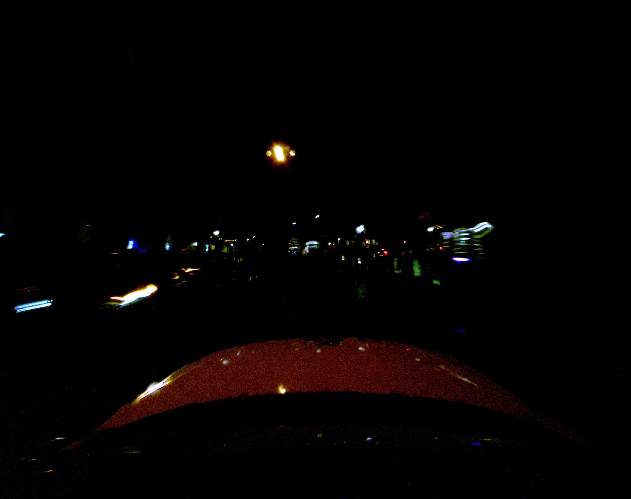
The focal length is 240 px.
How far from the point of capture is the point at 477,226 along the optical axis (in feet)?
25.3

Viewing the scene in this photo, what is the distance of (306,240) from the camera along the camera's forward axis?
34.1 meters

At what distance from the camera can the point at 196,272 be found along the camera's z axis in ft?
17.2

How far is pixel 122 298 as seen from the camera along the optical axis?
3.71m

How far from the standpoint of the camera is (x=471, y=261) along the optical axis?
7.67m

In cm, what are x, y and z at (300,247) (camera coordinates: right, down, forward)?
(-263, -6, 3212)

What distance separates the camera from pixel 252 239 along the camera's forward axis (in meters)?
33.1

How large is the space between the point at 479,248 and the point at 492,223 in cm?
116

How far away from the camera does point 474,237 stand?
779 cm

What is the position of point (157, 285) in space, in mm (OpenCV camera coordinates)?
(-2889, 659, 4203)

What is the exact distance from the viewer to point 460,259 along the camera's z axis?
828cm

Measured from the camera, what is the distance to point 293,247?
1262 inches

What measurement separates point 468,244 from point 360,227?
50.3 feet

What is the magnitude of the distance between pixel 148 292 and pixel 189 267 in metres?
1.14

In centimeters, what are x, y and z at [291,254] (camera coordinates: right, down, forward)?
(-383, 79, 3200)

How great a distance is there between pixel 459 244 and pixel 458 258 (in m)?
0.62

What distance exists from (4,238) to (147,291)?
9.11 metres
